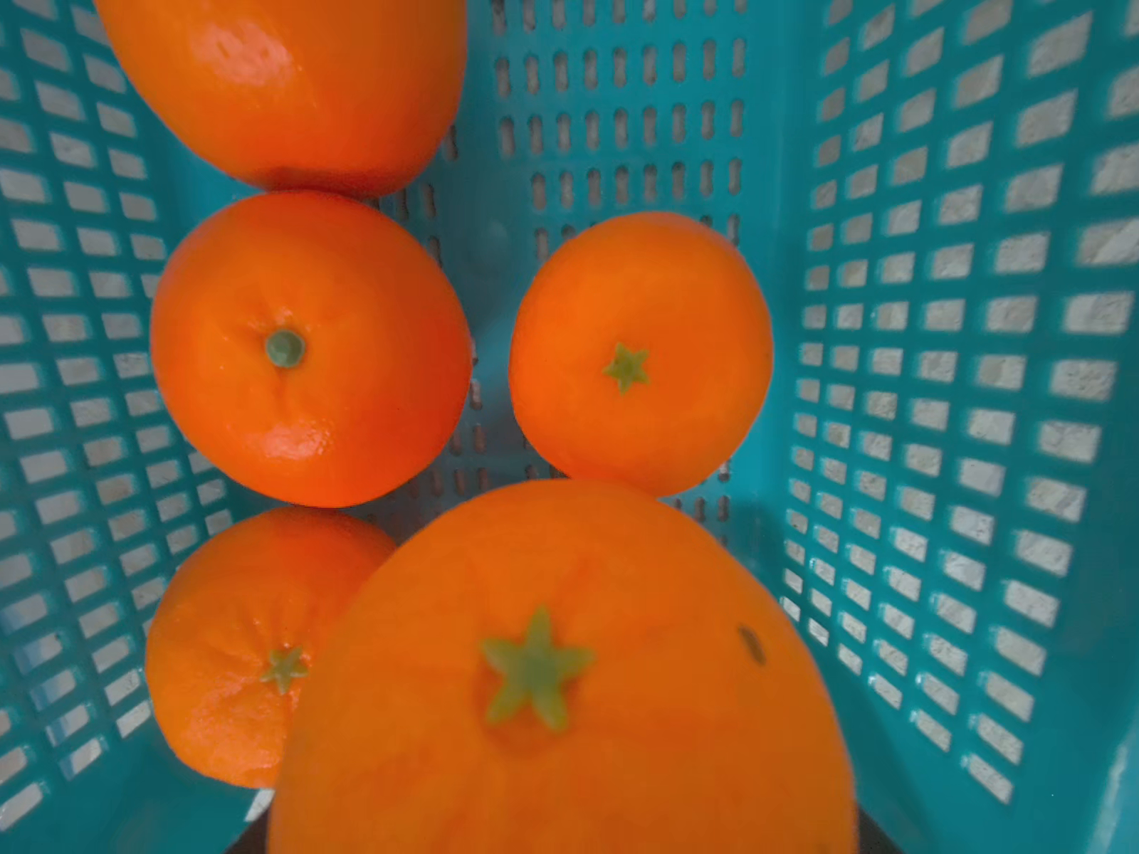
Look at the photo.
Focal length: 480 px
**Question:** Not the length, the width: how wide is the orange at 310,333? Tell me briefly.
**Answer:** It measures about 3 inches.

